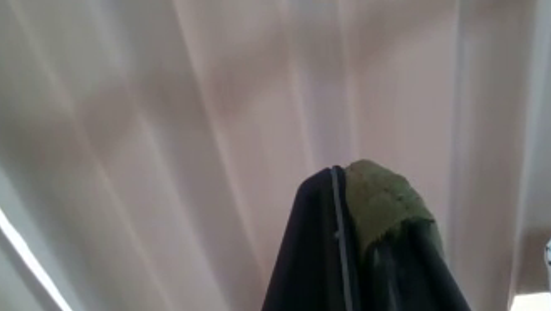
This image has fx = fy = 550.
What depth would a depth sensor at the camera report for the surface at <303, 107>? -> 686 millimeters
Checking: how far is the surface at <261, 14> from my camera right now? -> 624 millimeters
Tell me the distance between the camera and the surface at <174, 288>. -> 815 millimeters
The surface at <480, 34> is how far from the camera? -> 772 millimeters
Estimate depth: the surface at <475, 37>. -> 772 millimeters
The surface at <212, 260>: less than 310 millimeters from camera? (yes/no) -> no
